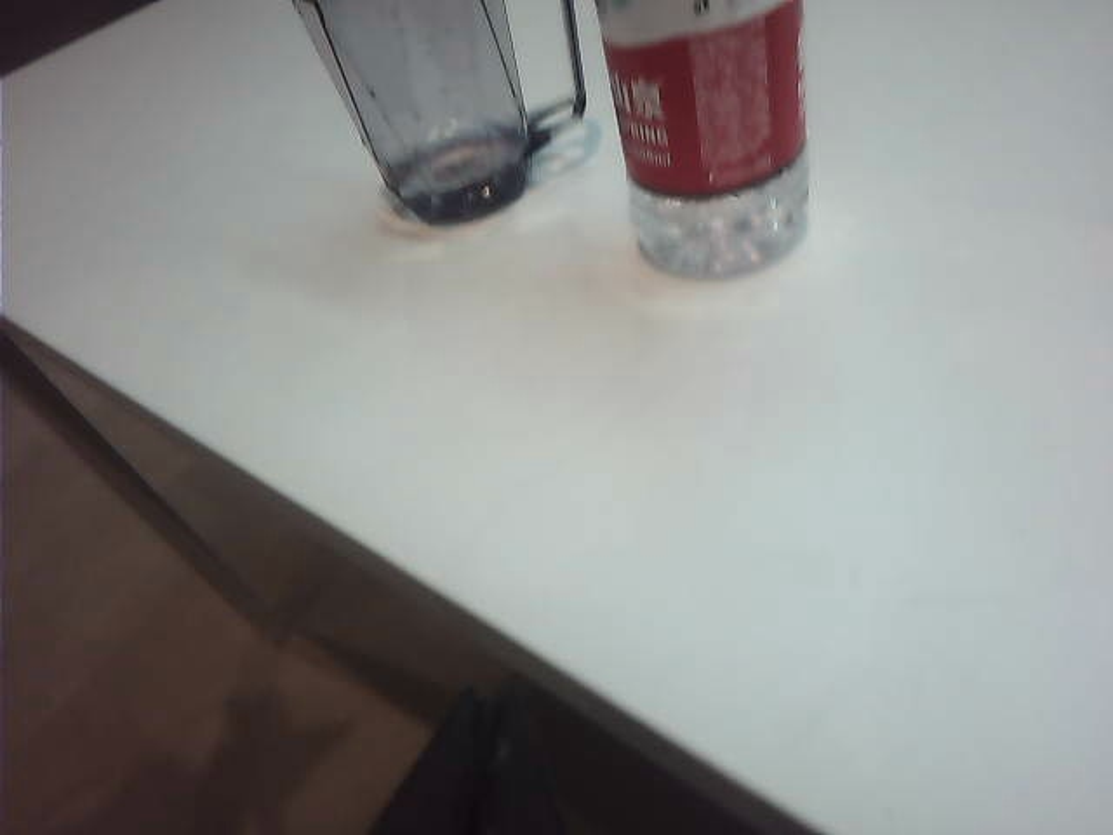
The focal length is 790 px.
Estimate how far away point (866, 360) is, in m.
0.242
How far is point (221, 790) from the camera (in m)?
1.087
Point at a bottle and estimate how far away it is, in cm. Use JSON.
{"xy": [705, 70], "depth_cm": 23.1}
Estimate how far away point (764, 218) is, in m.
0.271
